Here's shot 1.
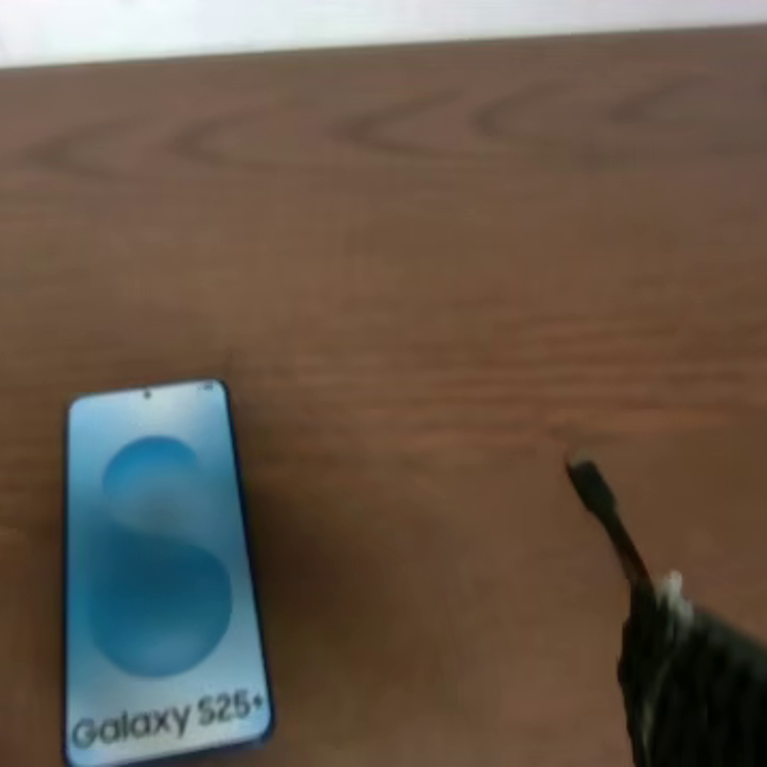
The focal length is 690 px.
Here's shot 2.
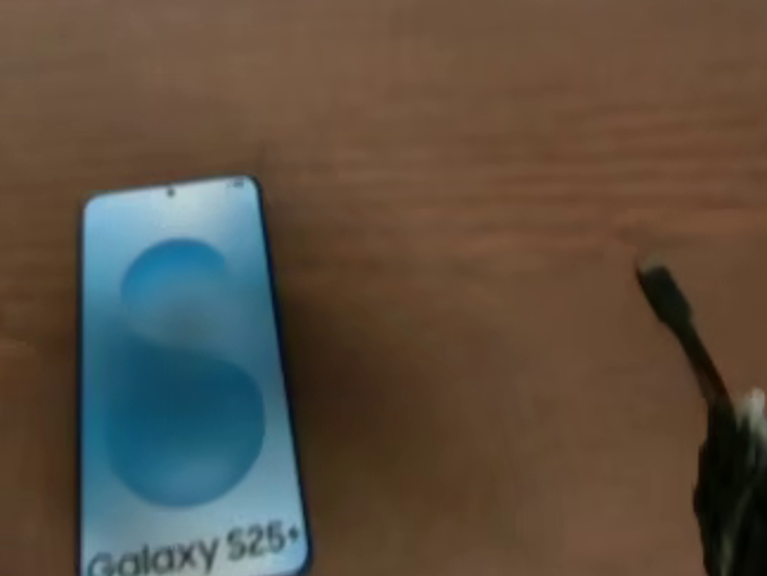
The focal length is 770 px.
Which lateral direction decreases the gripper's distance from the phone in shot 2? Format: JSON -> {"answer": "left"}
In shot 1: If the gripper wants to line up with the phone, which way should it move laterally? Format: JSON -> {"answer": "left"}
